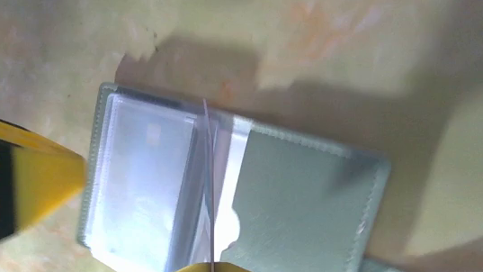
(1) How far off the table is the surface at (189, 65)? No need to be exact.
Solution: 0 cm
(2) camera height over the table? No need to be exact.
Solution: 15 cm
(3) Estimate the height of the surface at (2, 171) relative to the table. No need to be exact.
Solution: 8 cm
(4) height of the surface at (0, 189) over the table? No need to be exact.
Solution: 8 cm
